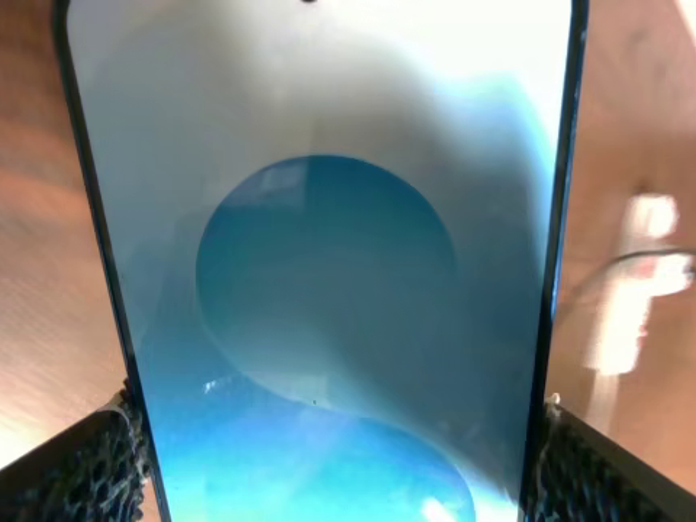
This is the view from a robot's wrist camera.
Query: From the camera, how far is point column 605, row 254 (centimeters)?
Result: Around 48.9 centimeters.
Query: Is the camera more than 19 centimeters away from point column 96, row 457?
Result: no
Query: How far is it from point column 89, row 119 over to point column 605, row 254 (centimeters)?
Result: Around 51.7 centimeters.
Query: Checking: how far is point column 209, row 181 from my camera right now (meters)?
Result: Close to 0.077 meters.
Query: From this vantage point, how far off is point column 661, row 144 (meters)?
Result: About 0.536 meters.
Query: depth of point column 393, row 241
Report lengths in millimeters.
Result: 80 millimeters or so.
